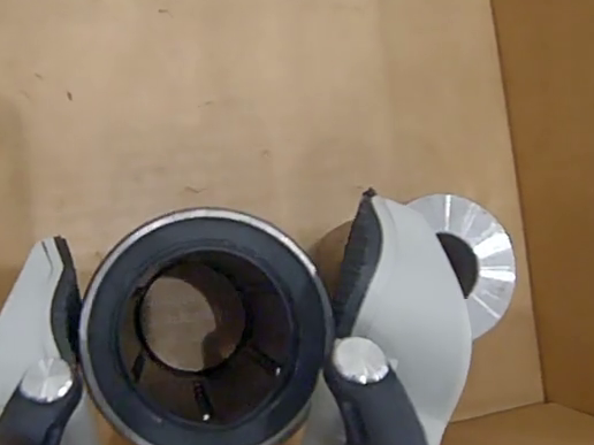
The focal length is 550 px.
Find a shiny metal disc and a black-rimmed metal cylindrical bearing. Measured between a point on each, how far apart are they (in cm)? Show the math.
Shiny metal disc: at (456, 217), depth ≈ 13.7 cm
Black-rimmed metal cylindrical bearing: at (206, 319), depth ≈ 17.3 cm
Difference across the image ≈ 7.1 cm
Depth difference = 17.3 - 13.7 = 3.6 cm
Total distance = sqrt(difference across the image^2 + depth difference^2) = sqrt(7.1^2 + 3.6^2) = 8.0 cm
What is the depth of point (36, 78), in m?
0.175
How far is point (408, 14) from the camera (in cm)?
19.1
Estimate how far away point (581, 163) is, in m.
0.165
